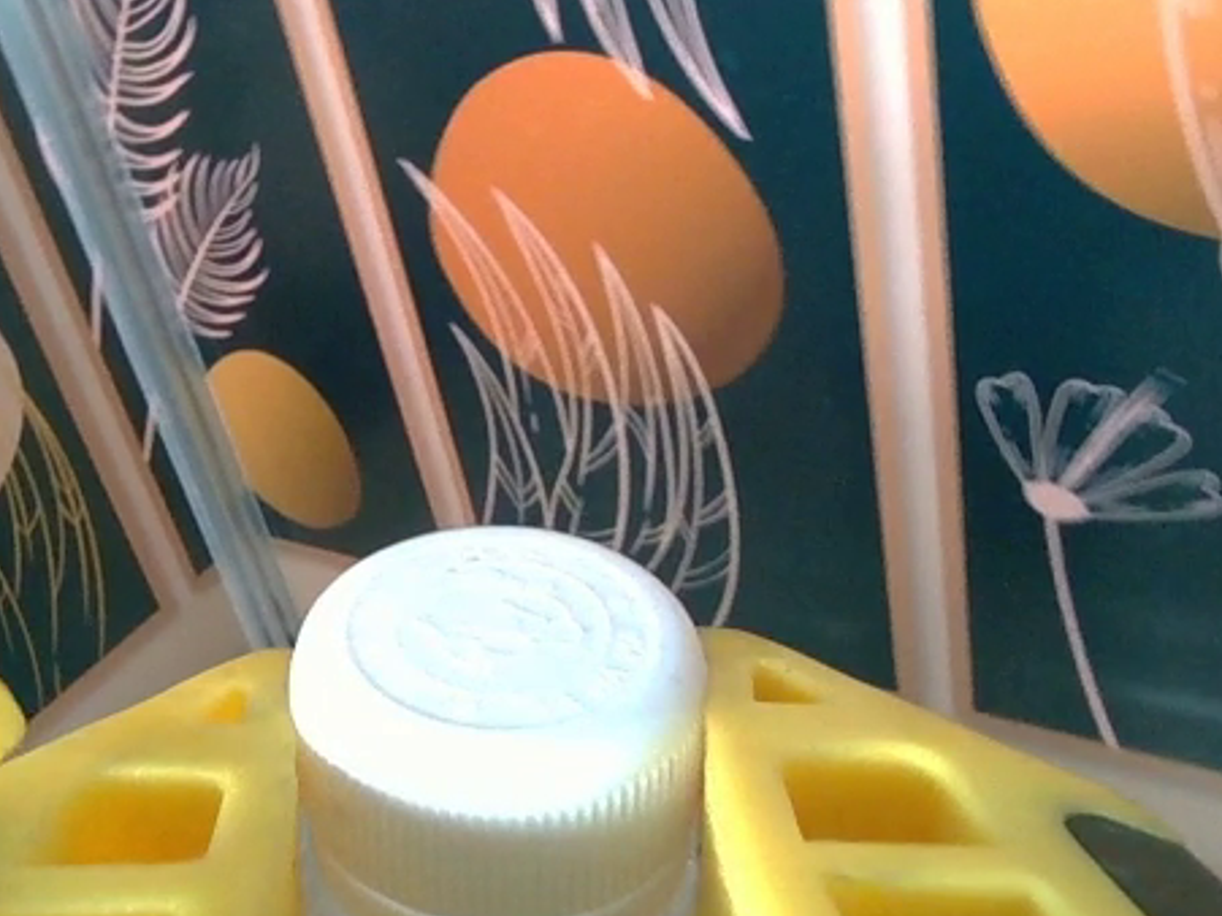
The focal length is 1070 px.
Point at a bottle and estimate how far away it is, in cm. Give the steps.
Location: (497, 681)
Endpoints: (299, 738), (703, 738)
Span in the image = 703 - 299 = 404 px
Physical span: about 2.9 cm
Distance = focal length * physical span / span in the image = 1070 * 2.9 / 404 = 7.7 cm
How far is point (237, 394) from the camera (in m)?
0.920
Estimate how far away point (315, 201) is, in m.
0.751
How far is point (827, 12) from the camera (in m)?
0.496
